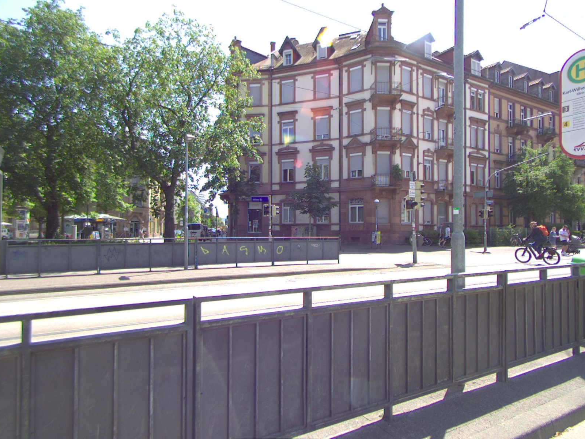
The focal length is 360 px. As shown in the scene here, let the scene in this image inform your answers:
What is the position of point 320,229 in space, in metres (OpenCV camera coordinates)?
(2.51, 0.84, 32.61)

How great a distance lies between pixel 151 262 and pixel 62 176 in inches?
421

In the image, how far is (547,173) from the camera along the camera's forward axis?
33.8 meters

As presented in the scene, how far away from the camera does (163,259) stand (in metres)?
11.1

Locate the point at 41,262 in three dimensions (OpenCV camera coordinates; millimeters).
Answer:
(-6725, 1112, 9403)

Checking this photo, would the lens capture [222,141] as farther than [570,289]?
Yes

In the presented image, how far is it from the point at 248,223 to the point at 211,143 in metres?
26.6

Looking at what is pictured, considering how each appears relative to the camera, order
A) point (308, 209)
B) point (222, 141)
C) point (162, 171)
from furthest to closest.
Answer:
1. point (308, 209)
2. point (162, 171)
3. point (222, 141)

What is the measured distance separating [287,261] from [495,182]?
34.3m

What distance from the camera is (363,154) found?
101 ft

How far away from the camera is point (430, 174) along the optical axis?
33.4 metres

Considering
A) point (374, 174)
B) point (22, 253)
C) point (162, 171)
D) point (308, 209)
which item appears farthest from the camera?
point (374, 174)

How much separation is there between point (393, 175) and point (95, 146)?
21.7 m

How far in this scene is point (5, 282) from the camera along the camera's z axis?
26.0ft

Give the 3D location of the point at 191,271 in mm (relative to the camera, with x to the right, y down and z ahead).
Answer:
(-2879, 1414, 10085)

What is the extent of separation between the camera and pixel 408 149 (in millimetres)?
31702

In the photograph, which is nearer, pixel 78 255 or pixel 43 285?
pixel 43 285

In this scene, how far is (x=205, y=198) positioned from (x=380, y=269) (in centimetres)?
2107

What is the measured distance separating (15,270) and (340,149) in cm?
2657

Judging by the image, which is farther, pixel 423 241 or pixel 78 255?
pixel 423 241

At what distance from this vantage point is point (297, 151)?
110ft

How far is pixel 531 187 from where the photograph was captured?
3268 centimetres

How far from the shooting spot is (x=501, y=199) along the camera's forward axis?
39461 mm
